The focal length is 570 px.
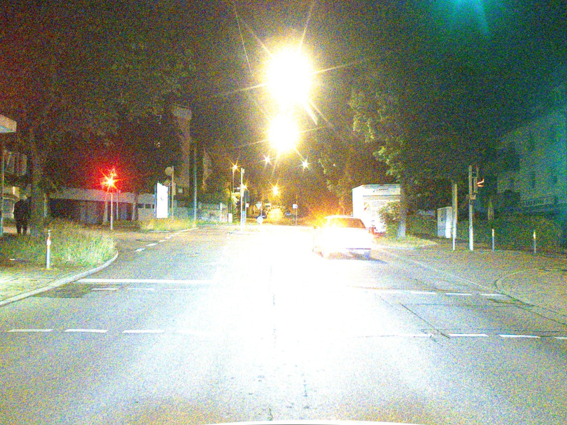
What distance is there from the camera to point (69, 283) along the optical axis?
39.4 ft

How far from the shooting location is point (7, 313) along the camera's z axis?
28.0 feet

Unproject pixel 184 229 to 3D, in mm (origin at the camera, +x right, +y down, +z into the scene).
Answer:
(-6908, 1128, 40168)

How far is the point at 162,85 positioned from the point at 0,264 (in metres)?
10.1

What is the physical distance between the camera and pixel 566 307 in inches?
375

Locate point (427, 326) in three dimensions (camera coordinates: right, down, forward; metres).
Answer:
(1.97, 1.49, 7.84)

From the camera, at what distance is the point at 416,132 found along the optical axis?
1115 inches

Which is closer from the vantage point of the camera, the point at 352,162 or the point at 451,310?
the point at 451,310

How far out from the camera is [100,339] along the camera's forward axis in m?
6.98

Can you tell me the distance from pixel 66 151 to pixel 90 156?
3.21 meters

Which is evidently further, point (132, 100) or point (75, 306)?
point (132, 100)

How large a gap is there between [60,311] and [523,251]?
1872 cm

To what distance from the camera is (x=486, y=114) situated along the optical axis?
1060 inches

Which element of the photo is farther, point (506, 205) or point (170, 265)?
point (506, 205)

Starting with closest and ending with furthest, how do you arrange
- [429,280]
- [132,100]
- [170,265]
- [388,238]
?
[429,280] → [170,265] → [132,100] → [388,238]

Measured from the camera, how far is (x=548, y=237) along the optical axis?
89.7 feet

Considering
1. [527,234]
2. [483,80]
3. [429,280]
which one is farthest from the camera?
[527,234]

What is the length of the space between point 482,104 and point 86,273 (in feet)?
65.9

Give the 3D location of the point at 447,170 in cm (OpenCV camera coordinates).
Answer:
(768, -190, 2668)

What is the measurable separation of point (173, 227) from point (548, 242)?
2268cm

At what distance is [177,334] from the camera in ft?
23.6

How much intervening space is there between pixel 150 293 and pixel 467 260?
1166 centimetres

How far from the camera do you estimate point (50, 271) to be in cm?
1335
